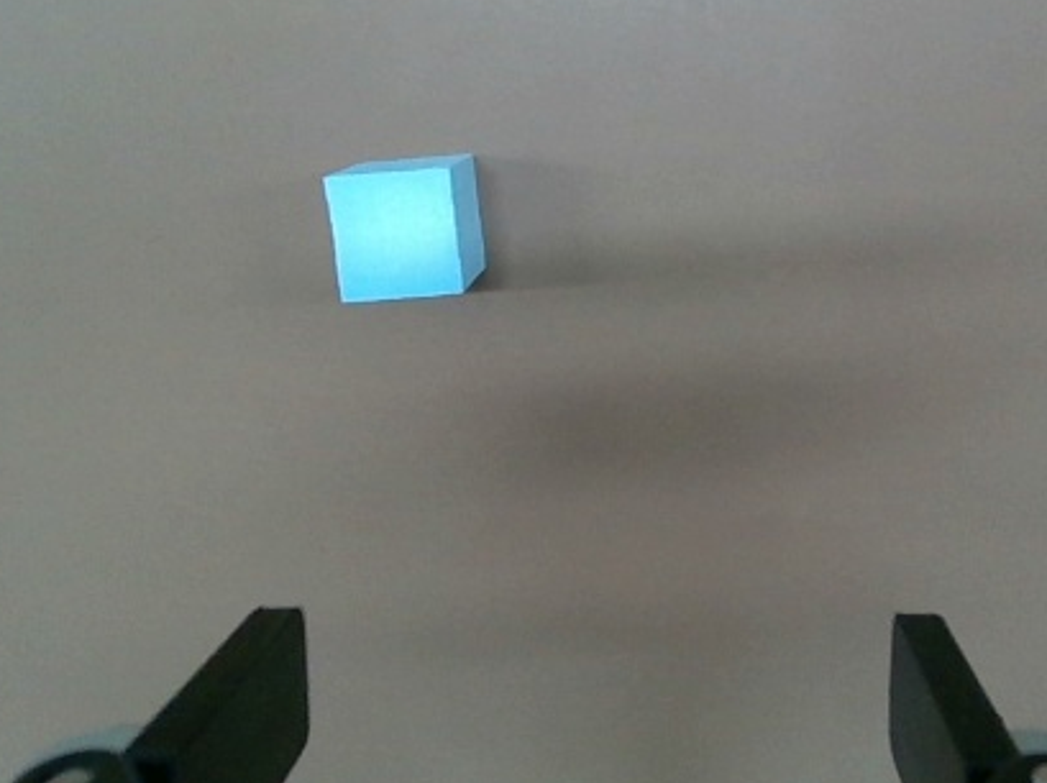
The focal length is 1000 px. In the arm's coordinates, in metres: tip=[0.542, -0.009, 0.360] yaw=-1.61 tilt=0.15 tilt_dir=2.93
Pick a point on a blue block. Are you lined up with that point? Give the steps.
Blue block: pixel (405, 218)
Going straight down, the gripper lands at: (663, 215)
Gap right in the image: about -0.114 m
Gap up in the image: about 0.015 m
Image right, in the arm's axes = (cos(yaw), sin(yaw)) = (cos(-1.61), sin(-1.61)) = (-0.039, -0.999)
Image up, in the arm's axes = (-sin(yaw), cos(yaw)) = (0.999, -0.039)
Move = gap right * image right + gap up * image up = -0.114 * (-0.039, -0.999) + 0.015 * (0.999, -0.039) = (0.019, 0.113) m
Target = tip + move = (0.542, -0.009) + (0.019, 0.113) = (0.561, 0.104) m
Distance to move = sqrt(0.019^2 + 0.113^2) = 0.115 m
Lined up (within 0.02 m)? 0.115 >= 0.02, so no
